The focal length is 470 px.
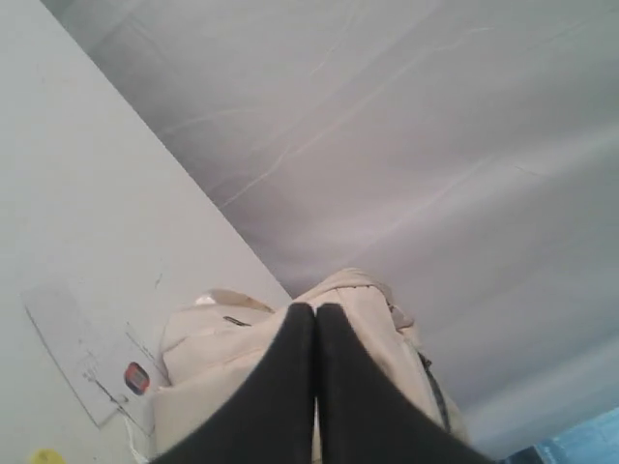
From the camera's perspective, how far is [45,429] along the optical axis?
0.299m

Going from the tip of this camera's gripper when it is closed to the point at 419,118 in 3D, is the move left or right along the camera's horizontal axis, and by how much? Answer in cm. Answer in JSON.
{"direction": "right", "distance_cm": 17.5}

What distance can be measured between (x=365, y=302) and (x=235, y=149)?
0.464 m

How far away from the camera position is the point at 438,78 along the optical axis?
0.734 m

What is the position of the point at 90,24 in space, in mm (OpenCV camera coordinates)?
(-329, -282, 728)

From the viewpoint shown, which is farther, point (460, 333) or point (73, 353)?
point (460, 333)

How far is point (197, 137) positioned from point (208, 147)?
0.89 inches

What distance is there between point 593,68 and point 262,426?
817 millimetres

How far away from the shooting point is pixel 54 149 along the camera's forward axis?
0.466 metres

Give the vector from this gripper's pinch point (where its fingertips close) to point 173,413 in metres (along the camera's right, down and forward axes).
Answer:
(-0.100, 0.117, 0.232)

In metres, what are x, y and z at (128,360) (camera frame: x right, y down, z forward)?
(-0.150, 0.124, 0.400)

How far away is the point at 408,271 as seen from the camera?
84.1 cm

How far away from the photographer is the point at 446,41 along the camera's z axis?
715 mm

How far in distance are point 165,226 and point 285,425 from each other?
54.2 cm

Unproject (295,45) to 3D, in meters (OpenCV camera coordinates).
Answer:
(-0.019, -0.252, 0.731)

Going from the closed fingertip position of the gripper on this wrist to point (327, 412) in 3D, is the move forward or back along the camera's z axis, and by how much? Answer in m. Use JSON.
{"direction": "back", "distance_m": 0.044}

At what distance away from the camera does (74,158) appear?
1.602 feet

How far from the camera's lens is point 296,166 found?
0.794 meters

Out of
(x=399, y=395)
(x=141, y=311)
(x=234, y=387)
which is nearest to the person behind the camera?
(x=399, y=395)

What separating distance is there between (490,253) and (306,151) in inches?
14.30

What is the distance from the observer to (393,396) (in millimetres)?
76

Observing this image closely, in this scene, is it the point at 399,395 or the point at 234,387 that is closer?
the point at 399,395

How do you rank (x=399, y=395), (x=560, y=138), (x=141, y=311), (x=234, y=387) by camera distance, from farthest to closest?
1. (x=560, y=138)
2. (x=141, y=311)
3. (x=234, y=387)
4. (x=399, y=395)

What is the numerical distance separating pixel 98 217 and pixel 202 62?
363mm

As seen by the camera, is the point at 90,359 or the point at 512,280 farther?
the point at 512,280

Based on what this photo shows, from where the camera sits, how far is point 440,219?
810 millimetres

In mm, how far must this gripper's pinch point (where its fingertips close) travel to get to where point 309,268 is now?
741
